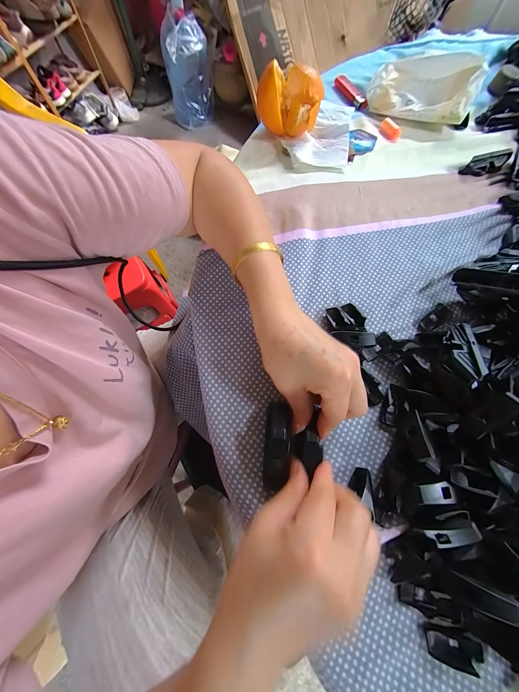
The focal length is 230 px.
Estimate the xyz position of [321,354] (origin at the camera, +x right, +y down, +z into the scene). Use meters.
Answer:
(0.045, 0.006, 0.163)

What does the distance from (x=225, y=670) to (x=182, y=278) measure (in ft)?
4.195

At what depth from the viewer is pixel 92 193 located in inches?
6.58

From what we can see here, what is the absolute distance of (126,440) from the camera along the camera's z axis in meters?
0.235

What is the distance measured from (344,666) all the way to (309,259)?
358 millimetres

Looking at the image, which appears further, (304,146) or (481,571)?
(304,146)

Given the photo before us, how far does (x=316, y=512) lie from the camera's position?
142 mm

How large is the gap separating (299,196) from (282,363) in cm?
24.8

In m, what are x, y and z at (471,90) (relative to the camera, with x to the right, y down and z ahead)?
(0.306, -0.370, 0.327)

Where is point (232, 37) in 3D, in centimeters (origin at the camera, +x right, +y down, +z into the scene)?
(-18.1, -205.3, 150.2)

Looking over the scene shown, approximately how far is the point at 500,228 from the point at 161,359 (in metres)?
0.526

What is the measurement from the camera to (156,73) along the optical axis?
182.0 centimetres

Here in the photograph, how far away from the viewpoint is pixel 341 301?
0.259 meters

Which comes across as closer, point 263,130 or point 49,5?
point 263,130

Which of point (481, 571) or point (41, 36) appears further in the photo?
point (41, 36)

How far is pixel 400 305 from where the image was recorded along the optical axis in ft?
0.850

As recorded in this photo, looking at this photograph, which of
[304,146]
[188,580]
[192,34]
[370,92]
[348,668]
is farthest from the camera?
[192,34]

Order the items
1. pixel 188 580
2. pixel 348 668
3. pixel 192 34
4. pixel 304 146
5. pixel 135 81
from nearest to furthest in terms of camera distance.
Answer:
pixel 348 668
pixel 188 580
pixel 304 146
pixel 192 34
pixel 135 81

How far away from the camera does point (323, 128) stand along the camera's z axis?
35.2 cm

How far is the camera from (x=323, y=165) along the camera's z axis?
31.7 cm

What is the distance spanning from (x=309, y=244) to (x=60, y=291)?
0.257 meters

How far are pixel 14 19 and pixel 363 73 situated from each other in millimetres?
1956

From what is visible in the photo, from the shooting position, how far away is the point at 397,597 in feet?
0.582
